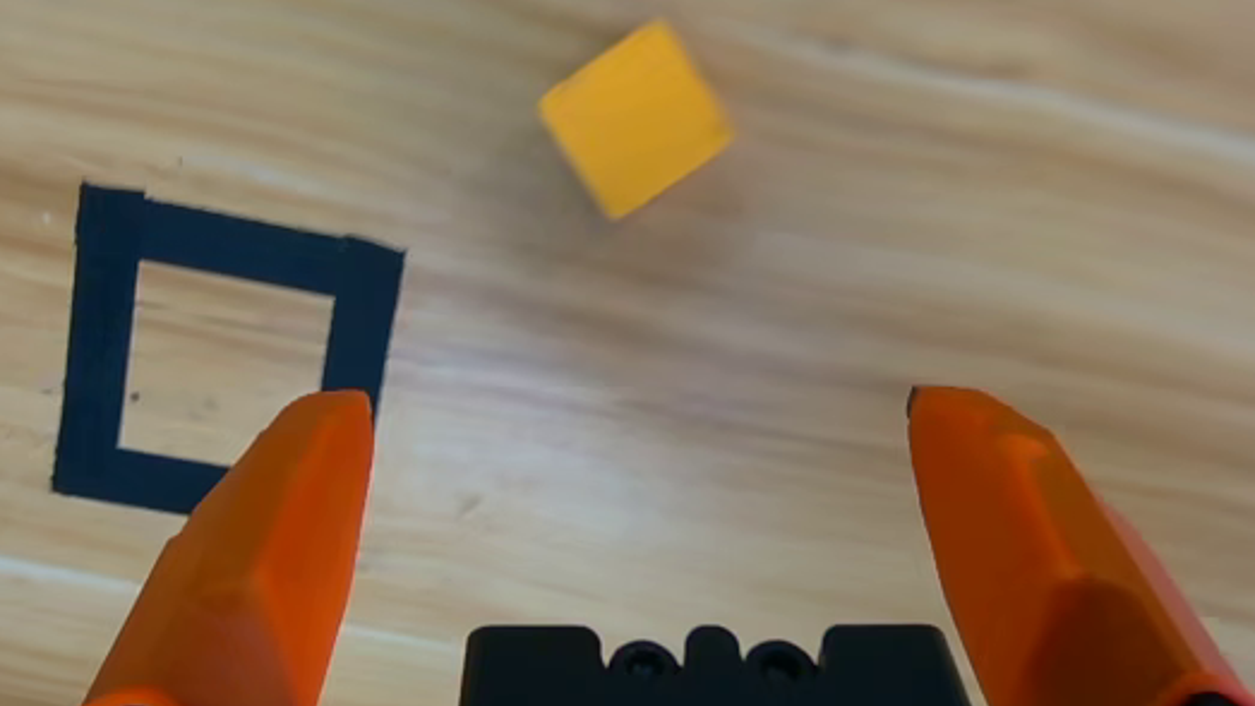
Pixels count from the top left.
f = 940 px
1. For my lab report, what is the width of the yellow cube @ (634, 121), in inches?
My estimate is 1.6 in.
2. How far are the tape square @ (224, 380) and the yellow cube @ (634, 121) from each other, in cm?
Around 15.8 cm, point to point.
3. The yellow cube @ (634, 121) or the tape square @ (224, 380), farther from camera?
Probably the tape square.
